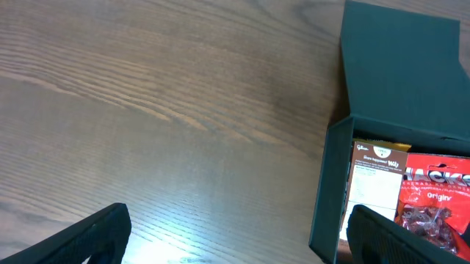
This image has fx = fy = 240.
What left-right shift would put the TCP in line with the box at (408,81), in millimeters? right 255 mm
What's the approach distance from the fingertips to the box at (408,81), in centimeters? 27.8 cm
